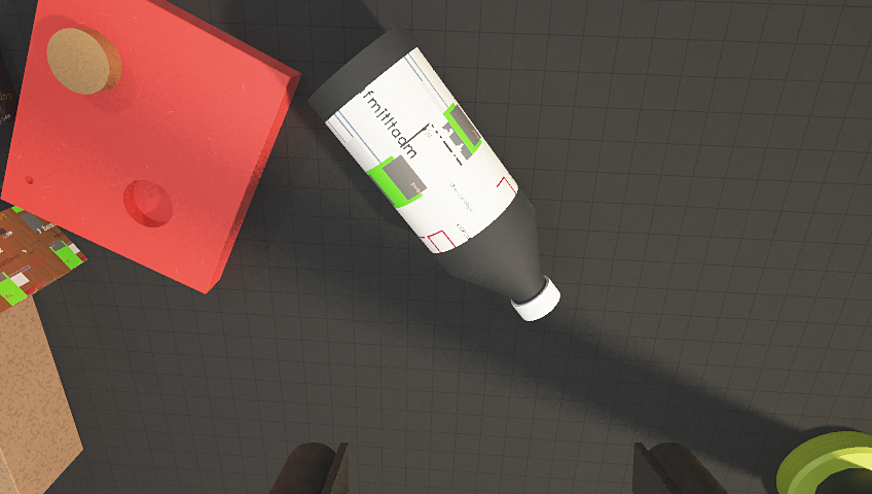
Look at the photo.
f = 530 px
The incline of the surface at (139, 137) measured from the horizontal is 0 deg.
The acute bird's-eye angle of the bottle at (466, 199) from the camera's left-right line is 52 deg.
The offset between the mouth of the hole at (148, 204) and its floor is 0.5 in.
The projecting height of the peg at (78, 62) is 0.5 in.
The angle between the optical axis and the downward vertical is 23 deg.
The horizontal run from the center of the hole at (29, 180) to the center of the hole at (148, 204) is 3.1 in.
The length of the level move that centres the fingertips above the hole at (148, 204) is 8.7 in.
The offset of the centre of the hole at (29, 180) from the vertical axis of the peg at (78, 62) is 3.9 in.
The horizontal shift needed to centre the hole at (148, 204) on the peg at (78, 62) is 3.6 in.
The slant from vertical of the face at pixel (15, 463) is 0 deg.
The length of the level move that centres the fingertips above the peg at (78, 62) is 9.6 in.
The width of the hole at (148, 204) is 1.3 in.
